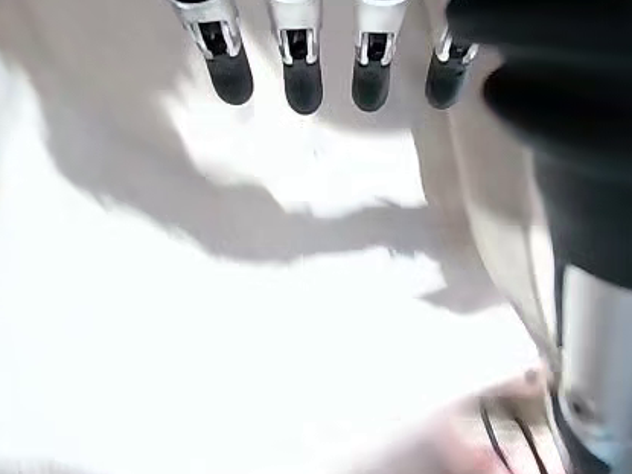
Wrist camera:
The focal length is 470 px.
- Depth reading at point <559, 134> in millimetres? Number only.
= 60
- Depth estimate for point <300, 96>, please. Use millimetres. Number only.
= 177
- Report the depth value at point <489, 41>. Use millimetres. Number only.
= 61
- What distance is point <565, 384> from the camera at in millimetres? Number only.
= 90
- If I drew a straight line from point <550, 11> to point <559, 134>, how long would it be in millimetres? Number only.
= 15
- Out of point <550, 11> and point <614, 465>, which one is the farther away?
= point <614, 465>
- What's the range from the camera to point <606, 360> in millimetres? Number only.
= 79
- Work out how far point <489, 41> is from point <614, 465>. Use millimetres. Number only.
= 83
